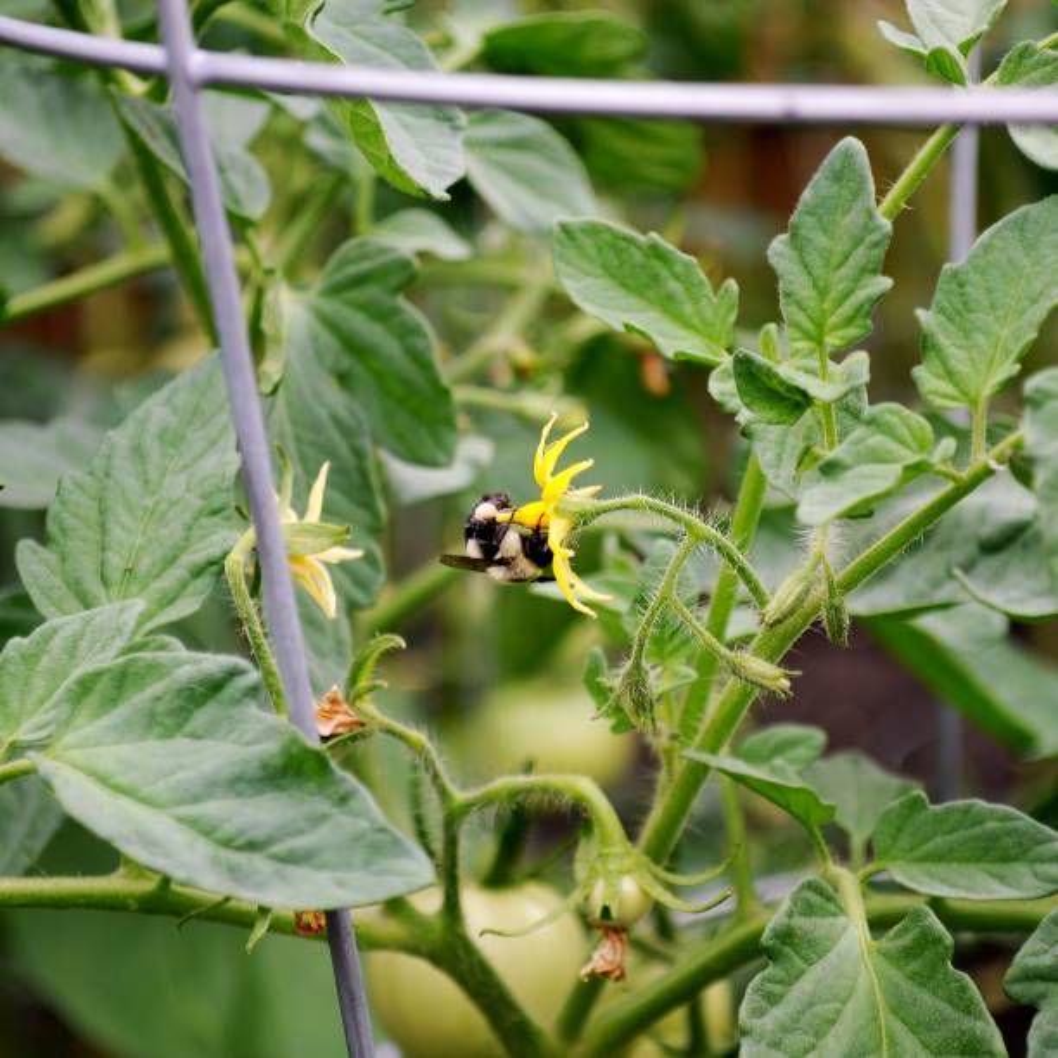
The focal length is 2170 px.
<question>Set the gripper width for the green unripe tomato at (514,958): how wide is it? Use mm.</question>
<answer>38 millimeters</answer>
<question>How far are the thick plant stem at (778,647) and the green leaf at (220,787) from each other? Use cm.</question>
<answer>7.9 centimeters</answer>
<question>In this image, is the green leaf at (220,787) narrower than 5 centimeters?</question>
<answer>yep</answer>
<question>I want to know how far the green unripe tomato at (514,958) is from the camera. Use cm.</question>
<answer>36.8 centimeters</answer>
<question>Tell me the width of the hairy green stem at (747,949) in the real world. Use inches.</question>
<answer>0.3 inches</answer>
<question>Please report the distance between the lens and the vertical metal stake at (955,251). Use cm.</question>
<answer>39.9 centimeters</answer>
